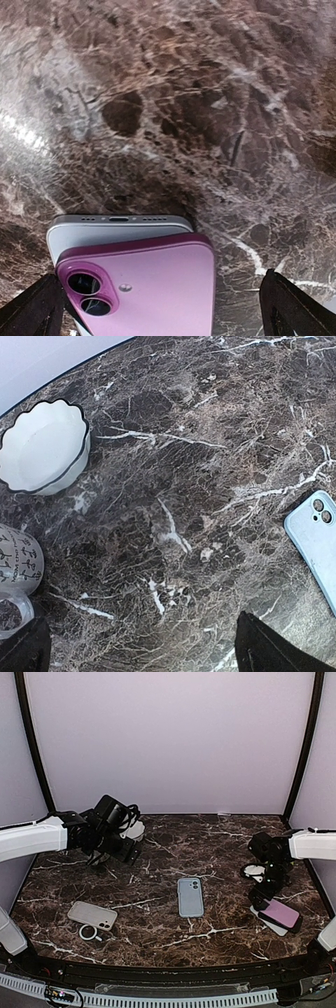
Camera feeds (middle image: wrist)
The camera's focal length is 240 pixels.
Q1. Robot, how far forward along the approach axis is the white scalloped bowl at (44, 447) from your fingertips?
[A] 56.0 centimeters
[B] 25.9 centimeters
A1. B

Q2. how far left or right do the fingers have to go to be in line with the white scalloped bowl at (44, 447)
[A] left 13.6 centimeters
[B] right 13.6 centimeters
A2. A

